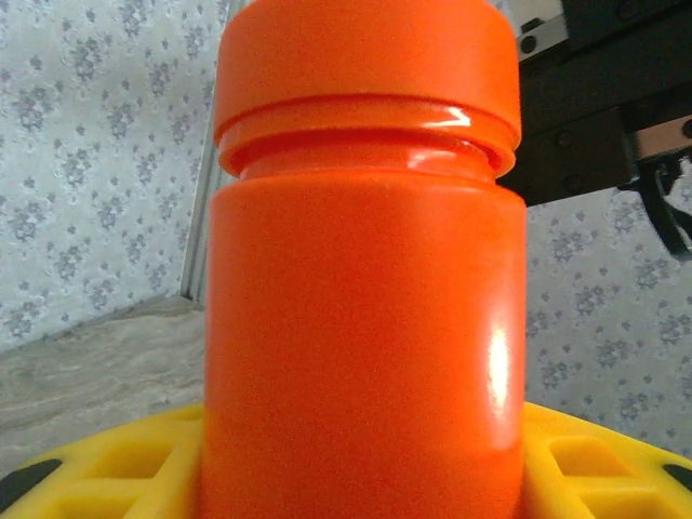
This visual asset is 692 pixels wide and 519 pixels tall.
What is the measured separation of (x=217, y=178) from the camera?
760 mm

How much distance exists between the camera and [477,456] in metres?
0.055

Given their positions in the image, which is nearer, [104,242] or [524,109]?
[524,109]

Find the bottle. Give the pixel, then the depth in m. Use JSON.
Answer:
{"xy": [362, 357], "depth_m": 0.051}

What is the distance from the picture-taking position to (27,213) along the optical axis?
0.491 metres

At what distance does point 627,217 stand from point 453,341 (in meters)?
0.646

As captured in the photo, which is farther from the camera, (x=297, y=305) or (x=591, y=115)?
(x=591, y=115)

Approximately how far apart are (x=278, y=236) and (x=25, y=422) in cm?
52.2

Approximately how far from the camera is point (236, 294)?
0.056m

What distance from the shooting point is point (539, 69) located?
0.151 meters

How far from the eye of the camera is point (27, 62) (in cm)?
44.1

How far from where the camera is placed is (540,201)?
14.9cm

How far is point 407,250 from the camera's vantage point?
0.052m

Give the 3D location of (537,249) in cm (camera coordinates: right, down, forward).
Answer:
(27.7, -1.6, 62.8)

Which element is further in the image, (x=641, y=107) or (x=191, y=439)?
(x=641, y=107)

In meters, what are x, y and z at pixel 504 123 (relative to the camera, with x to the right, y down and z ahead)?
(0.022, -0.020, 0.061)

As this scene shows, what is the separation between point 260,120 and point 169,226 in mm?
734

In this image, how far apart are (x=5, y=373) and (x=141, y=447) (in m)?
0.560
